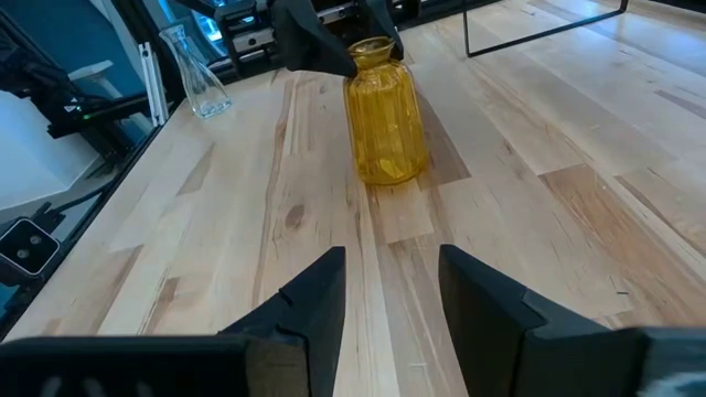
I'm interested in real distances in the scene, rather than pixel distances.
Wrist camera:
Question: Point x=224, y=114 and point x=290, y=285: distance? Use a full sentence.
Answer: The straight-line distance between point x=224, y=114 and point x=290, y=285 is 54.6 centimeters.

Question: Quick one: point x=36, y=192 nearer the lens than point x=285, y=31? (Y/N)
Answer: N.

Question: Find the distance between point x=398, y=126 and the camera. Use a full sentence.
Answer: In camera coordinates, point x=398, y=126 has a depth of 27.6 centimeters.

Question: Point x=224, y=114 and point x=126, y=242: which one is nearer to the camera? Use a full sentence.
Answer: From the camera's viewpoint, the closer of point x=224, y=114 and point x=126, y=242 is point x=126, y=242.

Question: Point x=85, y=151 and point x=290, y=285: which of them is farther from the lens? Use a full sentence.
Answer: Seen from the camera, of point x=85, y=151 and point x=290, y=285 the further one is point x=85, y=151.

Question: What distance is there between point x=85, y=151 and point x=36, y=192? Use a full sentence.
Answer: A string stretched from point x=85, y=151 to point x=36, y=192 would measure 43.6 centimeters.

